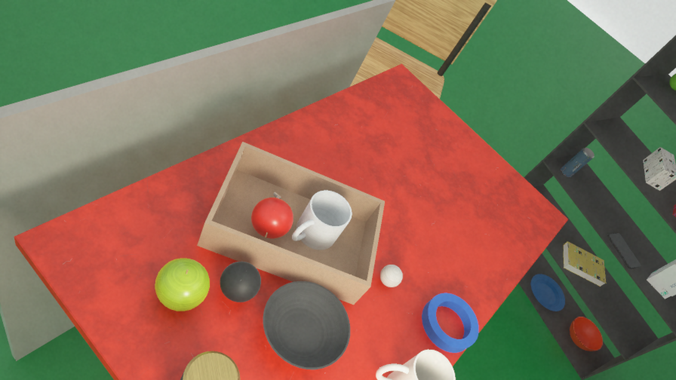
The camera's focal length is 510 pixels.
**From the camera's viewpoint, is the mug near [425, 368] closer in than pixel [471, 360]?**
Yes

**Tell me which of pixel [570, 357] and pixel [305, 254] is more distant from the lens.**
Pixel [570, 357]

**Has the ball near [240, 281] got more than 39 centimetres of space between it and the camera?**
Yes

